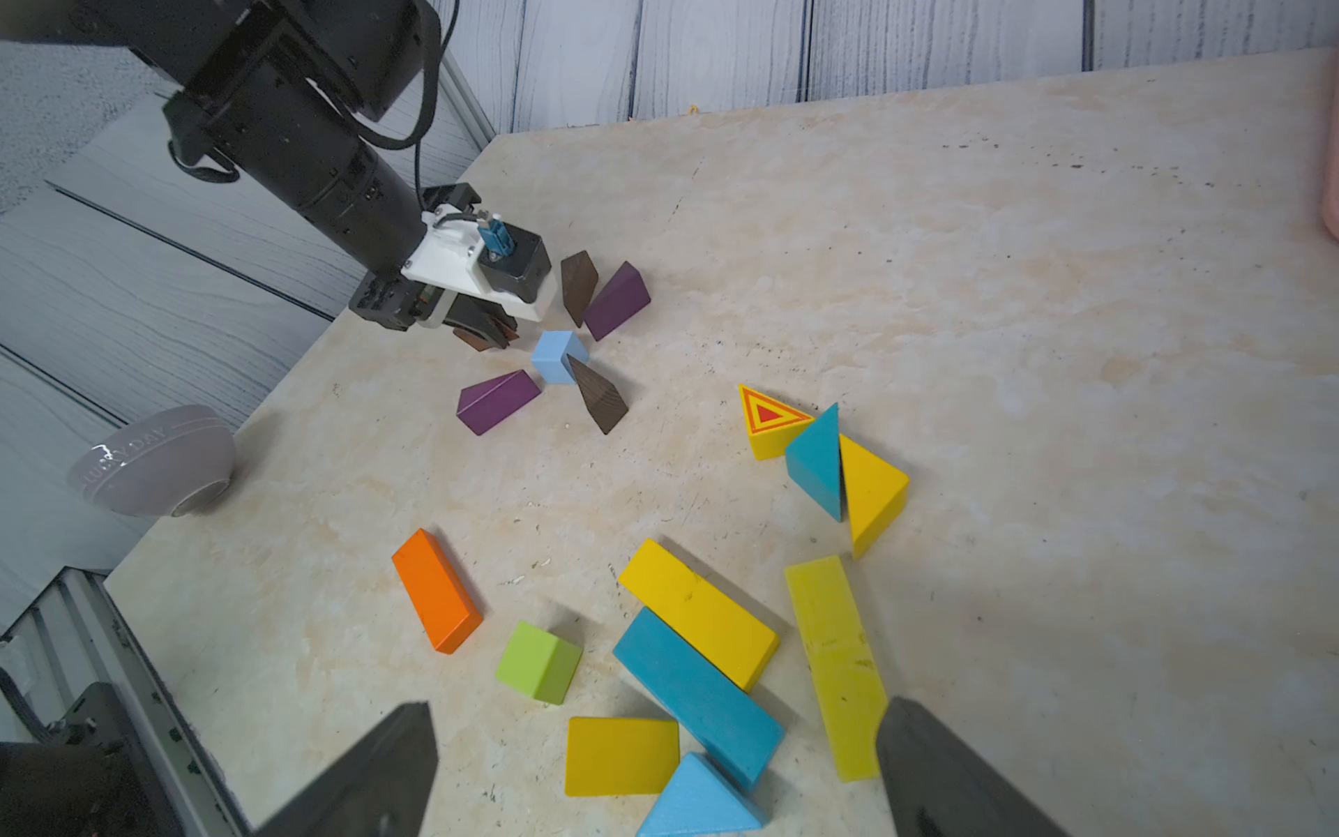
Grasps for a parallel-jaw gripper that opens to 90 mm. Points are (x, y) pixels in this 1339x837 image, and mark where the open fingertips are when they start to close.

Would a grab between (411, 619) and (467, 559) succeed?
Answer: Yes

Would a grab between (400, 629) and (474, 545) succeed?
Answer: Yes

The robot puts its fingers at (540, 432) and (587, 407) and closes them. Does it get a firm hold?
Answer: No

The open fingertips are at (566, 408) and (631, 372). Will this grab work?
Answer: Yes

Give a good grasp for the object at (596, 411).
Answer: [[578, 409], [626, 381]]

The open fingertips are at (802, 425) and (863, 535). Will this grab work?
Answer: No

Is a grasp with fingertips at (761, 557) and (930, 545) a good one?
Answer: No

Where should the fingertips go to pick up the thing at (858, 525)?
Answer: [[777, 488], [858, 418]]

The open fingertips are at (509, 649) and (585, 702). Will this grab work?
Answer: Yes

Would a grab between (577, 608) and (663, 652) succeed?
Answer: No

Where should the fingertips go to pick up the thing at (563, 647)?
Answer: [[536, 720], [565, 617]]

